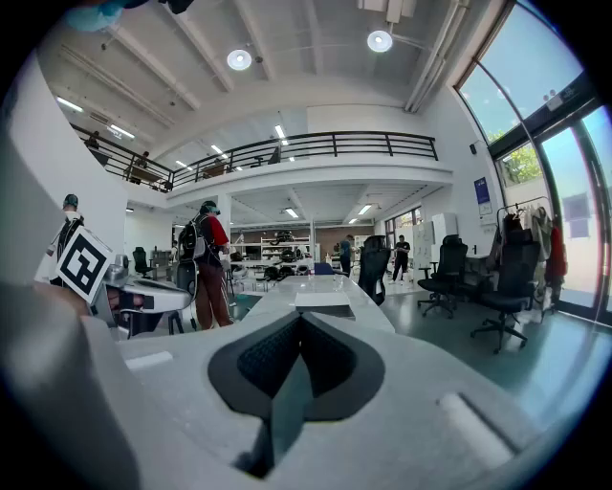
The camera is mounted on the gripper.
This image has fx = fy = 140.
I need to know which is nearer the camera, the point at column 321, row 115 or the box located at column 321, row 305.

box located at column 321, row 305

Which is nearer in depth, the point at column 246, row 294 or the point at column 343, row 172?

point at column 343, row 172

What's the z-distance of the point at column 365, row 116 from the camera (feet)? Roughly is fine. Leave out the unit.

9

